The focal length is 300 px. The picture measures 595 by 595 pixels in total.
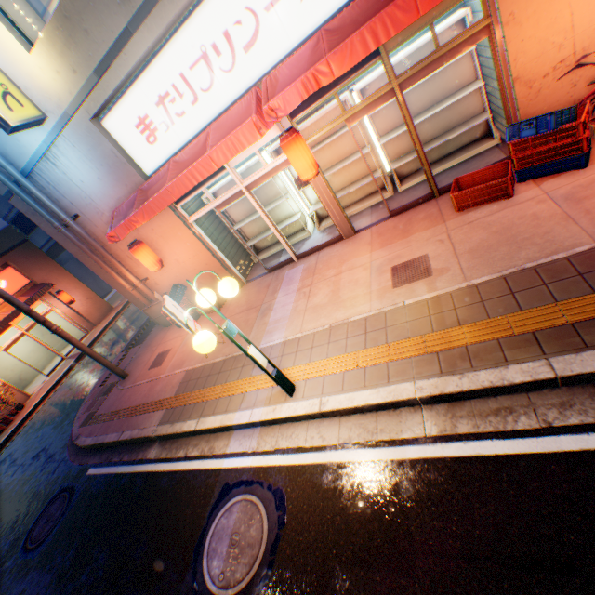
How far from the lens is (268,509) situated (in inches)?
153

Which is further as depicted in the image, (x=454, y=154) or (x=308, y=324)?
(x=454, y=154)

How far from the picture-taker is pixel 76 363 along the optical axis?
50.0 feet

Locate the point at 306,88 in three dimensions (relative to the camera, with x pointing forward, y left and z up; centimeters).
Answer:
(477, -14, 334)

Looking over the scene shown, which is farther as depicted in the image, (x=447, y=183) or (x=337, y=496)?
(x=447, y=183)

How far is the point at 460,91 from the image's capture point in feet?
21.4

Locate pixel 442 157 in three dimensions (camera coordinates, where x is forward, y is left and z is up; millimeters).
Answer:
(7578, -3682, 3564)

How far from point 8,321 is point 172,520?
15.7 metres

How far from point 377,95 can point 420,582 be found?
695 cm

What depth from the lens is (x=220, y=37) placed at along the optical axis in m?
5.48

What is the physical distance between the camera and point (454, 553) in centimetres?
263

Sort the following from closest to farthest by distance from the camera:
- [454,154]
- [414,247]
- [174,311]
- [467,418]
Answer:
[467,418] → [414,247] → [174,311] → [454,154]

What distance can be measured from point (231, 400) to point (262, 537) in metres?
2.35

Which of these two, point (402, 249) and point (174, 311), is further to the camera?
point (174, 311)

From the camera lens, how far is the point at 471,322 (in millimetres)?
3910

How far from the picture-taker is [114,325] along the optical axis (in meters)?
16.6

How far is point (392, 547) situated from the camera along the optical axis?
2.90 metres

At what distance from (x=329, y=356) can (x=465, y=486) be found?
2.48m

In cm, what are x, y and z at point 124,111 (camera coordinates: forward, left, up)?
(665, 387, 417)

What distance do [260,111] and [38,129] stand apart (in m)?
5.76

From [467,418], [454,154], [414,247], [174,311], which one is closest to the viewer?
[467,418]

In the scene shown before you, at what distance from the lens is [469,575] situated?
2486 mm

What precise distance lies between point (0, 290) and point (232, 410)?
7.10m
